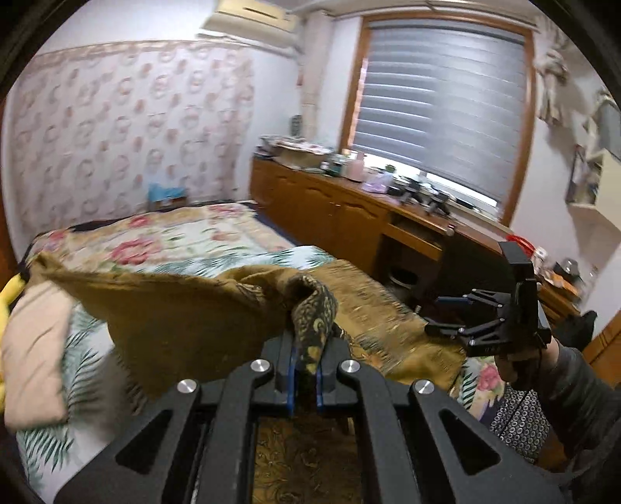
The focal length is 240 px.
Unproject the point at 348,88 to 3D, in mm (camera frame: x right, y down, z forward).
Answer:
(349, -1465, 1669)

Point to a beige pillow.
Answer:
(35, 349)

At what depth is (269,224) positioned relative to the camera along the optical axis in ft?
4.54

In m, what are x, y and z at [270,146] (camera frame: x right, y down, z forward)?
(-0.340, -0.995, 1.953)

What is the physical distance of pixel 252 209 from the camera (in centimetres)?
152.8

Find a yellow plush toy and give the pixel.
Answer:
(8, 295)

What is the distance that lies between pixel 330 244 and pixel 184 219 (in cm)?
100.3

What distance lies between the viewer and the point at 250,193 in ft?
7.67

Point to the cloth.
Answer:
(186, 306)

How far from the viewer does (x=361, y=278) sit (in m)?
0.45

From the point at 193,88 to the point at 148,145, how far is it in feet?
1.96

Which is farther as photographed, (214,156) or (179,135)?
(214,156)

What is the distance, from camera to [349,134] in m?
1.88

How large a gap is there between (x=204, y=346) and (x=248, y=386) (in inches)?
3.31

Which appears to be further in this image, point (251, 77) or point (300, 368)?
point (251, 77)

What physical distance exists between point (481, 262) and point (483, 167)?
0.97 meters

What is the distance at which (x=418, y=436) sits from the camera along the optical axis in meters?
0.05

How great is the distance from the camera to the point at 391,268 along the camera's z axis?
5.362ft

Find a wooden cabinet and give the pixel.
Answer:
(342, 221)

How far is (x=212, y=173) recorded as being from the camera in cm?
193.3

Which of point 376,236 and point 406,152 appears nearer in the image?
point 376,236

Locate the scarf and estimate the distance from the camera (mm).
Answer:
(314, 314), 97 mm
